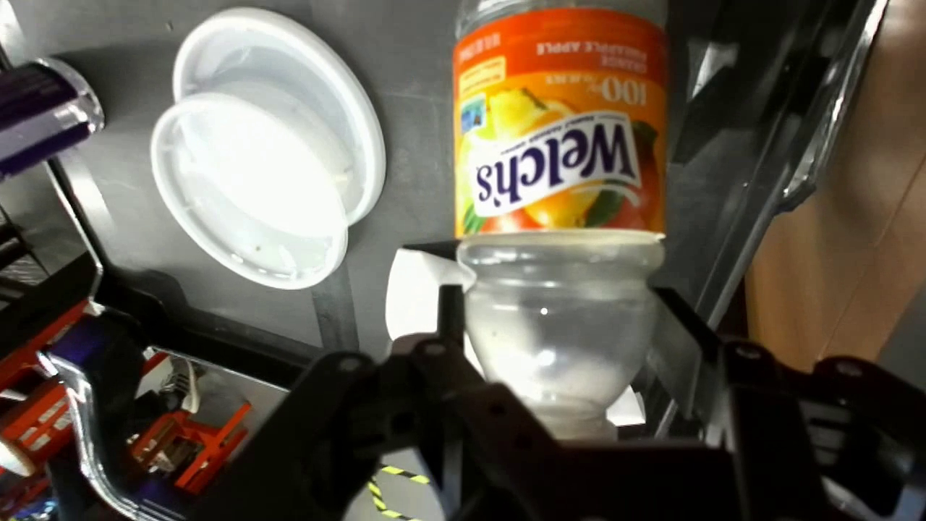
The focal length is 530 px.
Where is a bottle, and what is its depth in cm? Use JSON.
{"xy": [561, 60], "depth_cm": 13.3}
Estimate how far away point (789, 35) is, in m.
0.180
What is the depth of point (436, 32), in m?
0.219
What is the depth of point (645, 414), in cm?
29.8
